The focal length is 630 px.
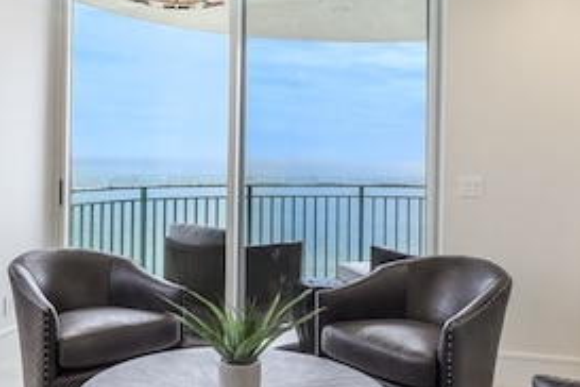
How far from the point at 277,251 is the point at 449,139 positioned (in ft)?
4.39

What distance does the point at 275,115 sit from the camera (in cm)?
420

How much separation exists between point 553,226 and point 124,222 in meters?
2.89

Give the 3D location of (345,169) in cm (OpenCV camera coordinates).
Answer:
(35, -17, 420)

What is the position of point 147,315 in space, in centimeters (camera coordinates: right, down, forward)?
(-71, 60, 308)

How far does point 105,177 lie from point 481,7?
2796 mm

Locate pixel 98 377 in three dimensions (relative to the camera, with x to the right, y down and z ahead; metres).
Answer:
(-0.69, 0.66, 2.23)

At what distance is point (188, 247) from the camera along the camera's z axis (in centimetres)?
441

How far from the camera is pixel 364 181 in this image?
420 cm

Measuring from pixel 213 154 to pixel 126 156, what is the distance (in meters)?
0.71

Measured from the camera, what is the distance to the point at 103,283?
11.0 feet

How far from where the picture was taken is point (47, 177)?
14.5ft

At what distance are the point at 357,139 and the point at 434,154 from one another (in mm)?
488

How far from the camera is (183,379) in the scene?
226 centimetres

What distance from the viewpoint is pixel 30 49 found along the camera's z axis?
4160 millimetres

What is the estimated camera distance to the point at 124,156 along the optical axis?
451 centimetres

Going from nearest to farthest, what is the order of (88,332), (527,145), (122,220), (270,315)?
(270,315) → (88,332) → (527,145) → (122,220)

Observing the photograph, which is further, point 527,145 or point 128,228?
point 128,228

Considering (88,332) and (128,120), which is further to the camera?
(128,120)

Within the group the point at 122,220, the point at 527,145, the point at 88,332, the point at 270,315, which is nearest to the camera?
the point at 270,315

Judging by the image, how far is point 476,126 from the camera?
3.89m

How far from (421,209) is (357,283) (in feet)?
3.48

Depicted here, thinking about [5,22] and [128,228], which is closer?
[5,22]
